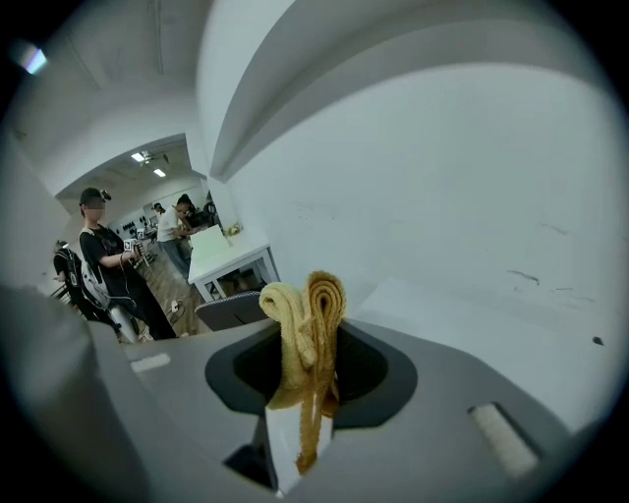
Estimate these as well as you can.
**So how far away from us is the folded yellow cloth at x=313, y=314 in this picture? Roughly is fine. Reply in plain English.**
Looks like 9 cm.

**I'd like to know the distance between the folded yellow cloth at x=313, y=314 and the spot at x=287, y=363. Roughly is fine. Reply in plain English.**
That's roughly 4 cm.

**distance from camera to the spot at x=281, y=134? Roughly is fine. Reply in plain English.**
About 49 cm.

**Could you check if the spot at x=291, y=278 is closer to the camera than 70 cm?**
No.

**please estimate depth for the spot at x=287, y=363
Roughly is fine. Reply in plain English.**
That's 8 cm.

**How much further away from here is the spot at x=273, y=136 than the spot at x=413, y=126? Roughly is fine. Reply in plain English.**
Just about 33 cm.

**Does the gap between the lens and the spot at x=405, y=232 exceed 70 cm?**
No.

